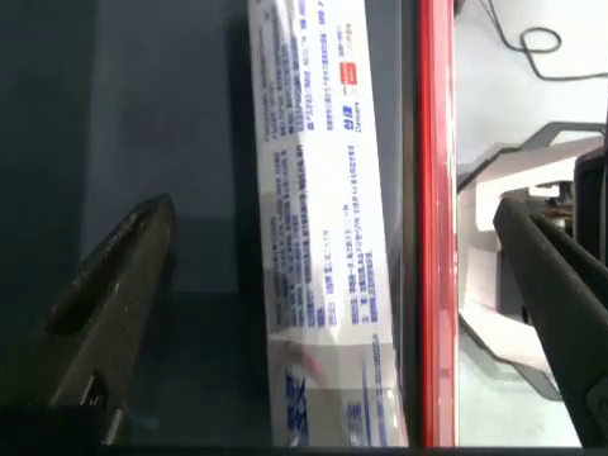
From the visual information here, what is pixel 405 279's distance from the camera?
0.161 metres

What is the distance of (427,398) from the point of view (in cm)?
15.5

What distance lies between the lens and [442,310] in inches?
6.38

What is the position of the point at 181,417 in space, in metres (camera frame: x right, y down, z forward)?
(-0.050, 0.078, 0.167)

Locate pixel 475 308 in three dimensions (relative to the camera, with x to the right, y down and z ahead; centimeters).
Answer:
(35.4, 16.5, 84.1)

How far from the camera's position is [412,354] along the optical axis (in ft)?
0.530

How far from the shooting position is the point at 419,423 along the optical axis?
158 mm

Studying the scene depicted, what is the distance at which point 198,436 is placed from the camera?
17.0 centimetres

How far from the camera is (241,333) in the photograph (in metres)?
0.170

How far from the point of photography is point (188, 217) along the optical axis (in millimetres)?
173

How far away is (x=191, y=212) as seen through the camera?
0.173m
